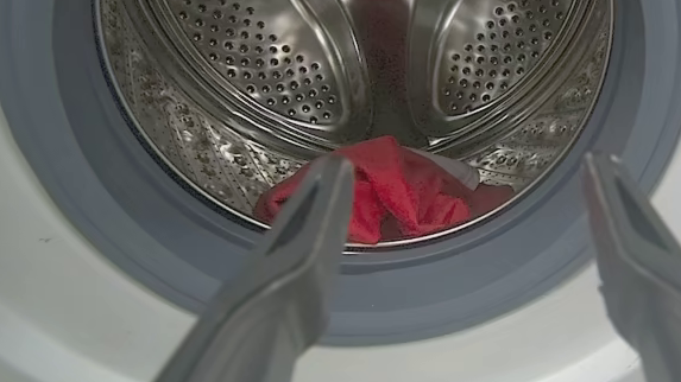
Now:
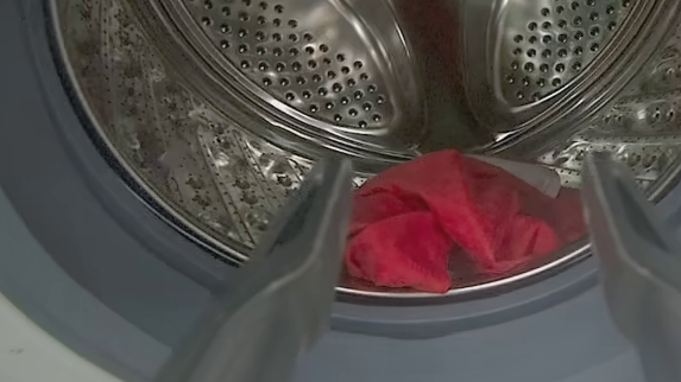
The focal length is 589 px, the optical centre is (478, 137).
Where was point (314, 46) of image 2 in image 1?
[277, 47]
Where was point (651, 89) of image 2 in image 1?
[562, 108]
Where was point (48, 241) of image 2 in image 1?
[86, 153]
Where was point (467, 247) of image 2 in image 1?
[396, 212]
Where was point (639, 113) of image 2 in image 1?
[551, 127]
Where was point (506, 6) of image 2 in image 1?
[447, 29]
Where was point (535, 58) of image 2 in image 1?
[469, 76]
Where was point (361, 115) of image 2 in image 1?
[313, 112]
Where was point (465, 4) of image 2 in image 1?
[412, 23]
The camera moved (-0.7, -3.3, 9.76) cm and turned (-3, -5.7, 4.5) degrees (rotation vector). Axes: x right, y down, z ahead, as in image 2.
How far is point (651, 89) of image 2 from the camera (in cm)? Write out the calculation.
Same point in image 1: (562, 108)
Lens distortion: small
Without the rotation = (562, 108) rotated by (3, 5.7, -4.5) degrees = (619, 67)
Disparity in x = 619 − 651 = -32 px
Pixels from centre = 619 − 478 = 141 px
Depth = (focal length × move right − pixels from centre × move ahead) ÷ disparity = (589 × (-0.7) − 141 × 9.76) ÷ (-32) = (-412.3 − 1376.16) ÷ (-32) = -1788.46 ÷ (-32) = 55.9 cm
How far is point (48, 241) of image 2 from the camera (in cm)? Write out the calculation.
Same point in image 1: (86, 153)
Lens distortion: too large to triangulate
Depth ≈ 21.9 cm
